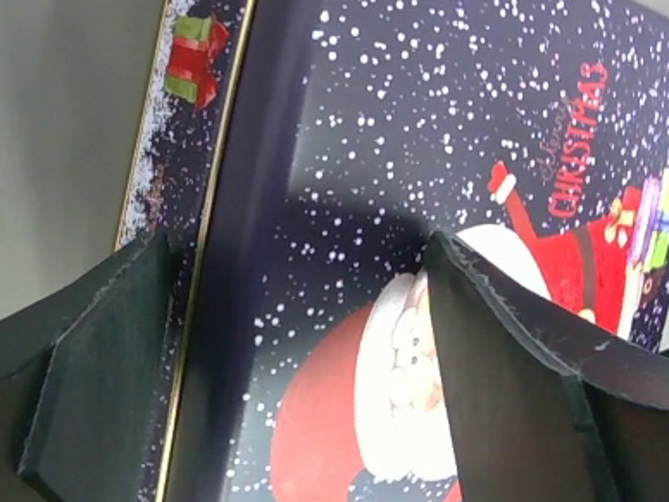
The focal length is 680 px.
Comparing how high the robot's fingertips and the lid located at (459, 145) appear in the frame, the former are lower.
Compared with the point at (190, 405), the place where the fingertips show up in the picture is higher.
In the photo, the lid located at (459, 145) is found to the right of the gripper.
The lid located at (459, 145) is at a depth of 14 cm.
